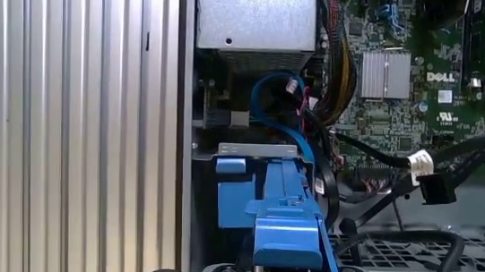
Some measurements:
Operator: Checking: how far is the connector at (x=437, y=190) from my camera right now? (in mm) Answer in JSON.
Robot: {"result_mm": 162}
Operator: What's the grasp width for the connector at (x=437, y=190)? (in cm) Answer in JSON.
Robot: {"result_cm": 1.5}
